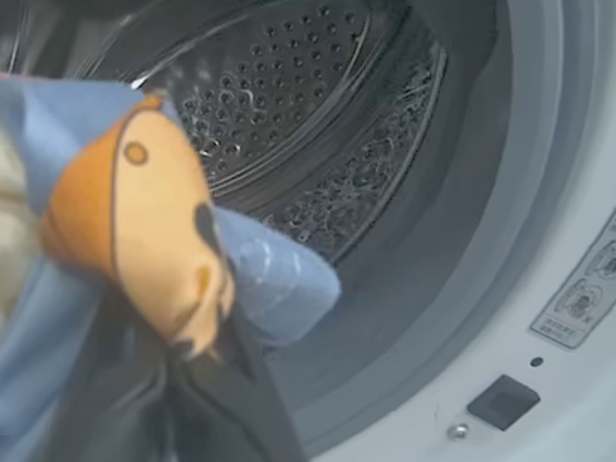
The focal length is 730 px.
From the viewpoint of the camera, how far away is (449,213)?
28.2cm

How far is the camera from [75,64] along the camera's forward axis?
1.813ft

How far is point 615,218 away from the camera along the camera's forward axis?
10.68 inches

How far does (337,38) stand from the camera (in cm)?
56.5

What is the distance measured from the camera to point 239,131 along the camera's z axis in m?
0.60

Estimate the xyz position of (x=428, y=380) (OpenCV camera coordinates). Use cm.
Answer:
(4.5, 5.8, 29.9)

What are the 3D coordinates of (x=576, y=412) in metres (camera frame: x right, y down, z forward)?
(0.104, 0.072, 0.317)

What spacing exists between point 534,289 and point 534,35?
4.02 inches

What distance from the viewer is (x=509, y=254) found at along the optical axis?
0.27 meters

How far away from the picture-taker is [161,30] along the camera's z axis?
551 millimetres

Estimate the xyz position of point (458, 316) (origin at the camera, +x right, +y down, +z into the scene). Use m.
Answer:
(0.052, 0.031, 0.281)

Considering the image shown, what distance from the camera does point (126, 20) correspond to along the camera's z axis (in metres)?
0.54

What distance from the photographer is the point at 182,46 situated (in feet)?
1.83
